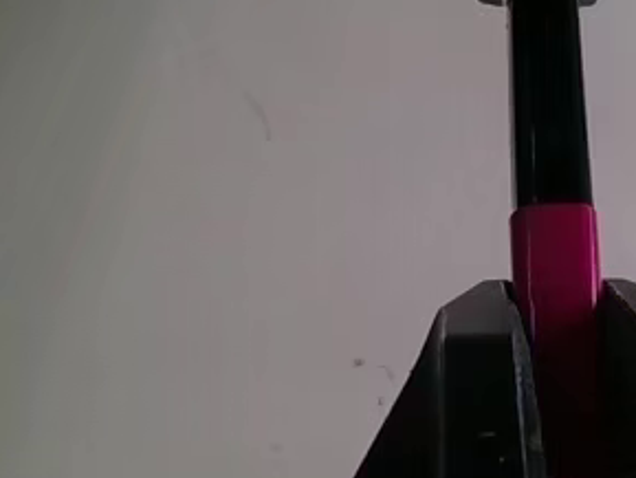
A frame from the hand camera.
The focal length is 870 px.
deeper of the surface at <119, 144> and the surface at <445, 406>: The surface at <119, 144>.
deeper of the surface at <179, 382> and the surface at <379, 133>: The surface at <379, 133>.
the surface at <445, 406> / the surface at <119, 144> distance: 16 centimeters.
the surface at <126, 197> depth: 21 centimeters.
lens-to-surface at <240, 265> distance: 21 centimeters.
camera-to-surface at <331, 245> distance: 21 centimeters.
